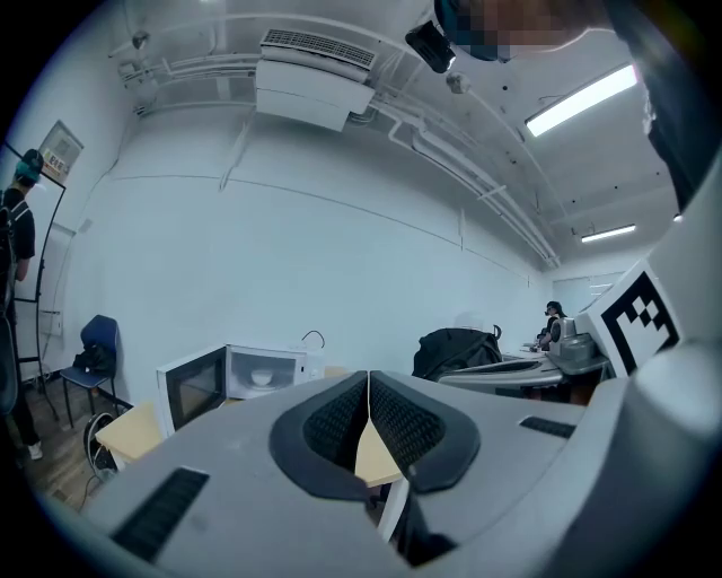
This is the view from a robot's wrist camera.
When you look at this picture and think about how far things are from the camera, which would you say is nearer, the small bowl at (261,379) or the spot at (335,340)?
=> small bowl at (261,379)
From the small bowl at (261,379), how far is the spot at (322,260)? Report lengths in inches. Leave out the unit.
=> 35.3
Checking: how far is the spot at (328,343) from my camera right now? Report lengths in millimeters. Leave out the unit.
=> 1213
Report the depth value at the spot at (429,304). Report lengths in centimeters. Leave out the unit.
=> 164.7
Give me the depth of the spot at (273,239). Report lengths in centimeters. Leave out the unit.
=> 113.0
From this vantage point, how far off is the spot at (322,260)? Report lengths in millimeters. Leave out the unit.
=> 1263
